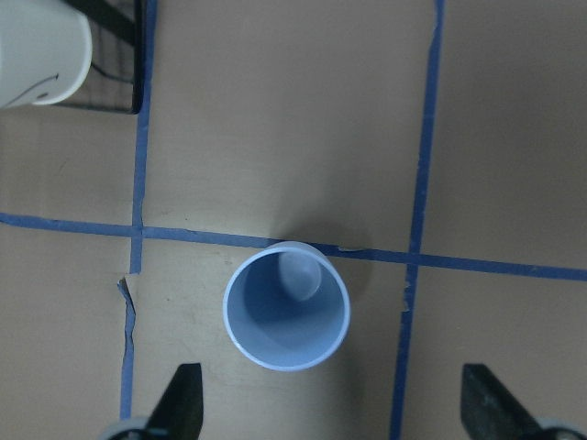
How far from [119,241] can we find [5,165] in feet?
0.393

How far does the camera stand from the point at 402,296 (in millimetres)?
368

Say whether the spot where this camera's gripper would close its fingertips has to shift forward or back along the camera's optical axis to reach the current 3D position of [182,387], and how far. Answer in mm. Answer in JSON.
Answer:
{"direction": "back", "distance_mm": 33}

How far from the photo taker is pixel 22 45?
0.751 ft

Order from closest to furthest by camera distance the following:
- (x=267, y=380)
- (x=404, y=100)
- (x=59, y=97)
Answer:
(x=59, y=97) < (x=404, y=100) < (x=267, y=380)

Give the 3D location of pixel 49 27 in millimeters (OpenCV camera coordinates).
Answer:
(-145, -115, 249)

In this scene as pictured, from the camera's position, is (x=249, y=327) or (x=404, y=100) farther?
(x=404, y=100)

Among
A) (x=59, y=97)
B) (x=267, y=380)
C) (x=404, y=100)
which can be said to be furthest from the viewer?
(x=267, y=380)

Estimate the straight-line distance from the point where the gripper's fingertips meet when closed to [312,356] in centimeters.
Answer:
11.5

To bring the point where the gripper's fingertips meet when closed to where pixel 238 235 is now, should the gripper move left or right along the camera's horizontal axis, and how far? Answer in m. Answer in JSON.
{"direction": "left", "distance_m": 0.063}

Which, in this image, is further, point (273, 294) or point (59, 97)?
point (273, 294)

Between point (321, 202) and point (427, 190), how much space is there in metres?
0.090

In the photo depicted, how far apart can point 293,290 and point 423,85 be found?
0.669ft

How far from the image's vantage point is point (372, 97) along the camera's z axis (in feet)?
1.167

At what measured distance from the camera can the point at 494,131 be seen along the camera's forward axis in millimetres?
354

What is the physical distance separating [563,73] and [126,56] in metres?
0.361

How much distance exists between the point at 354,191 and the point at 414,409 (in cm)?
20.0

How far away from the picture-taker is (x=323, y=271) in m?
0.363

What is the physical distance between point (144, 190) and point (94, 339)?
0.142 meters

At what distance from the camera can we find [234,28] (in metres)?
0.356

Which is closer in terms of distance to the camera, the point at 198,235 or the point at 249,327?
the point at 249,327

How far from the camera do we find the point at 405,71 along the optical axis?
35.3 cm

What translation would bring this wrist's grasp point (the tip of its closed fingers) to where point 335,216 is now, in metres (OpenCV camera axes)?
(0.021, -0.062, 0.204)

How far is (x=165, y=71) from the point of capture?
0.360m

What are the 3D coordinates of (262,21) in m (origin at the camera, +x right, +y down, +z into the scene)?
(-0.028, -0.167, 0.354)

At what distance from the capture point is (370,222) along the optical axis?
1.193 ft

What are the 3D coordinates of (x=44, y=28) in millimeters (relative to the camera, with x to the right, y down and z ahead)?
(-146, -112, 245)
